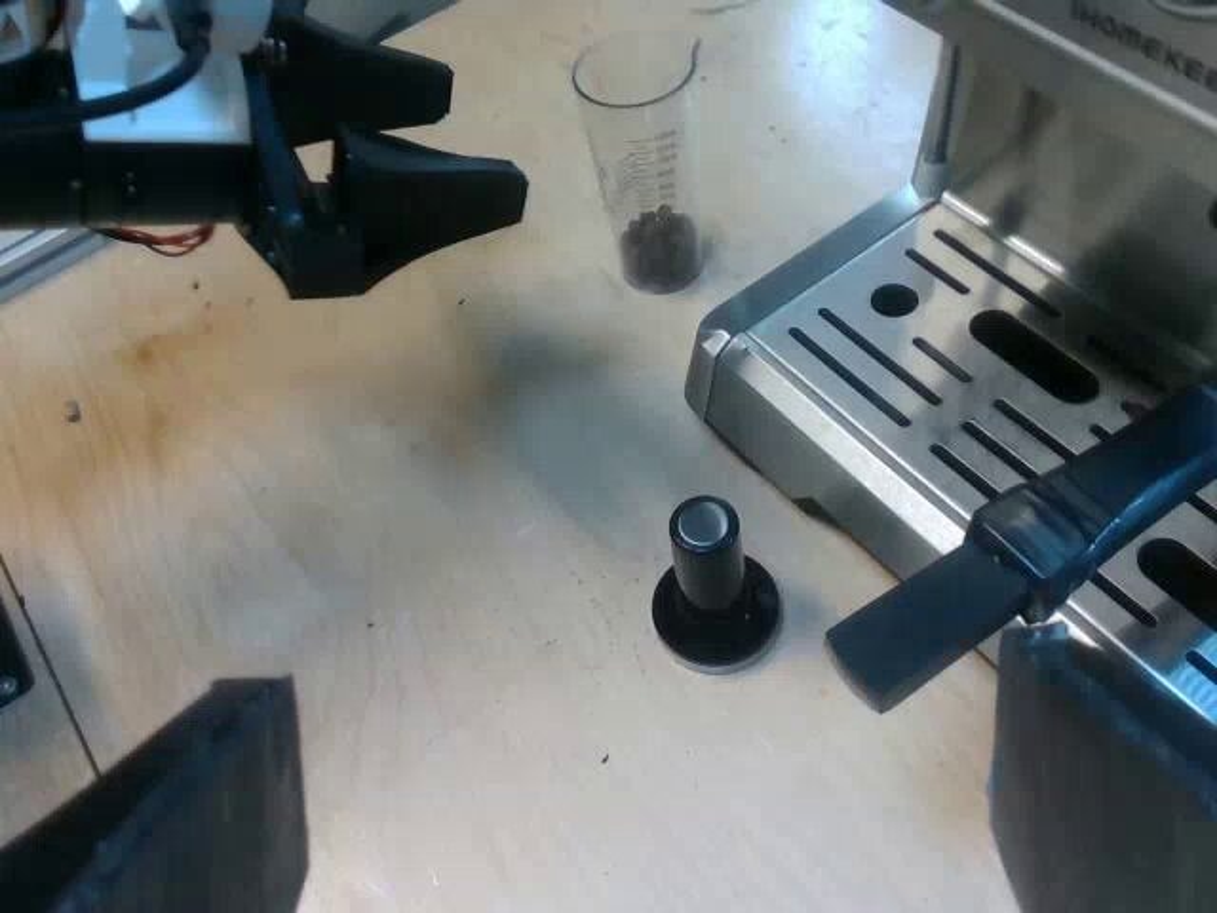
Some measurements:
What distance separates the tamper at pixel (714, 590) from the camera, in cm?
42.5 cm
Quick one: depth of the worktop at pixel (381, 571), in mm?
497 mm
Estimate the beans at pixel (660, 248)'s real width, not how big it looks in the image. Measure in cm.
3.9 cm
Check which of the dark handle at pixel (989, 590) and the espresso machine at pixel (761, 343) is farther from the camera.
the espresso machine
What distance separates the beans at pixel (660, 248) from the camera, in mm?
543 mm
